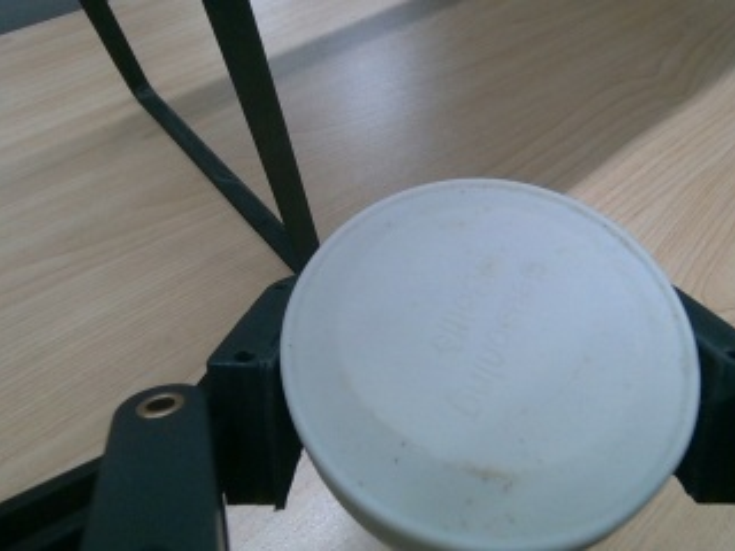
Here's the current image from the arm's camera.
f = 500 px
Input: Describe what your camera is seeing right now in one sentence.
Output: A round, pale white object with faint raised lettering is held between two black gripper fingers above a light wood-grain surface, with a thin dark angled frame behind it.
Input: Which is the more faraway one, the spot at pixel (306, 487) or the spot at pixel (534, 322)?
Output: The spot at pixel (306, 487) is deeper.
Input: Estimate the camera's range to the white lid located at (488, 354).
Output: It's about 7.4 cm away.
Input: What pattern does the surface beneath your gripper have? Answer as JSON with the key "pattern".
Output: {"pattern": "wood grain"}
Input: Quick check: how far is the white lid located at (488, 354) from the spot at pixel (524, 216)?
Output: Roughly 2.7 cm.
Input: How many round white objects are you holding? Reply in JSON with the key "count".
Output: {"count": 1}
